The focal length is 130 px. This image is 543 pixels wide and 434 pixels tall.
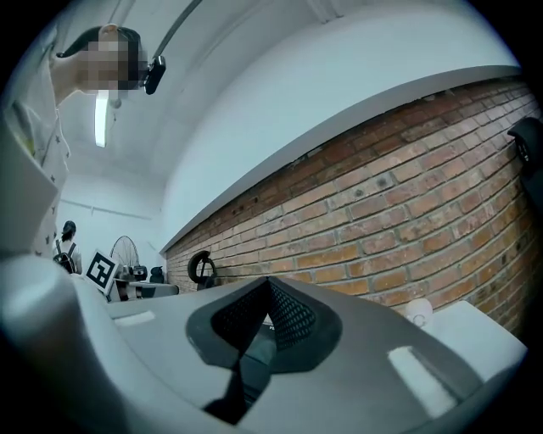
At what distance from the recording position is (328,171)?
1.476ft

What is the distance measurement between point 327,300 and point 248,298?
0.05 metres

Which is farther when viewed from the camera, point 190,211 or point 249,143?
point 190,211

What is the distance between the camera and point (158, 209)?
222.6 centimetres

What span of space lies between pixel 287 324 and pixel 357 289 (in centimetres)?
40.2

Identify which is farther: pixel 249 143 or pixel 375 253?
pixel 249 143

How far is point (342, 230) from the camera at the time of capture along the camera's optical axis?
0.40 meters

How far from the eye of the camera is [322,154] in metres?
0.47

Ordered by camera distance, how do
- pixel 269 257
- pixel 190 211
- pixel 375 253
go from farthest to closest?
1. pixel 190 211
2. pixel 269 257
3. pixel 375 253

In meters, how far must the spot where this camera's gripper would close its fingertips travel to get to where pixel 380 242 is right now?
0.41

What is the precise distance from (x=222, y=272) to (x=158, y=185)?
9.275 ft

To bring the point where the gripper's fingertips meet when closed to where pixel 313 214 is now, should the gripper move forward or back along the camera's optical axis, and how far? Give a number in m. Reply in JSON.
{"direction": "forward", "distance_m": 0.359}

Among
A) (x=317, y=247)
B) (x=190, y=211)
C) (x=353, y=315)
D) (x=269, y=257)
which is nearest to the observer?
(x=353, y=315)

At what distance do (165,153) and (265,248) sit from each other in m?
2.47

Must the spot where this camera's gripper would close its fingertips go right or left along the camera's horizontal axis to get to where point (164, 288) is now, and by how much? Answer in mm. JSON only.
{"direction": "left", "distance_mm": 236}

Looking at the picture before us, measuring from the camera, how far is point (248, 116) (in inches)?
26.04

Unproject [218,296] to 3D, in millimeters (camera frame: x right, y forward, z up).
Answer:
(-32, 69, -51)

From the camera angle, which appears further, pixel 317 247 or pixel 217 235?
pixel 217 235

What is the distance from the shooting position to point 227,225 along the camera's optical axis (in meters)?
0.77

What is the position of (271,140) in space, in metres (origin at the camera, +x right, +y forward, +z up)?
(0.005, 0.502, 0.323)

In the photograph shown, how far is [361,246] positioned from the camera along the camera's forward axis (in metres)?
0.35

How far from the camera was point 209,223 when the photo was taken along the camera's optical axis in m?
0.93

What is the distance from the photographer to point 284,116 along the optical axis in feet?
1.57

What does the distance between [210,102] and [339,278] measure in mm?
2091

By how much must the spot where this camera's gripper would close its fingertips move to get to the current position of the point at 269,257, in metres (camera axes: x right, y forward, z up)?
(0.004, 0.448, -0.134)

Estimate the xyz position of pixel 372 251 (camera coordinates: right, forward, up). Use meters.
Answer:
(0.320, 0.330, -0.113)

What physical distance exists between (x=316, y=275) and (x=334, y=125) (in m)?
0.56
